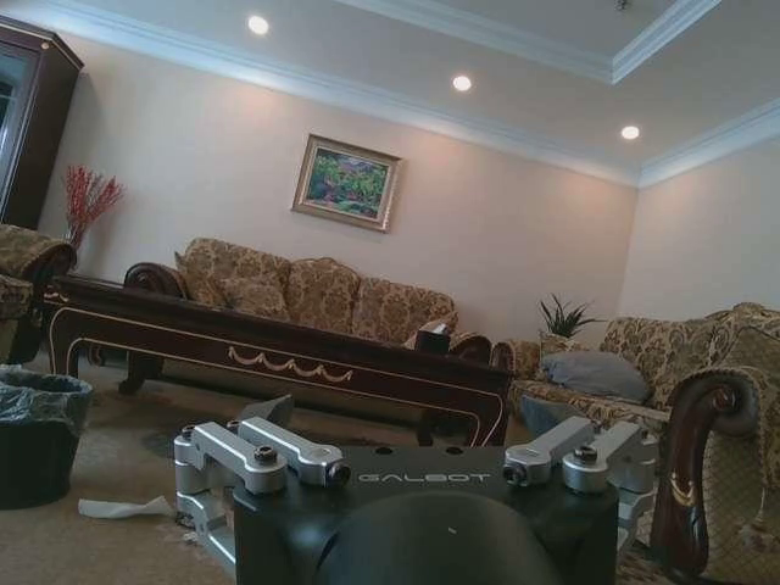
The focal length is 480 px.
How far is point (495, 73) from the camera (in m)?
3.414
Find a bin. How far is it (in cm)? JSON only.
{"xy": [37, 432], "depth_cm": 105.4}
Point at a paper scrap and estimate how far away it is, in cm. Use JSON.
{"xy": [123, 507], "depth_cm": 110.3}
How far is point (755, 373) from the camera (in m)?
1.326
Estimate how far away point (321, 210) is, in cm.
389.0
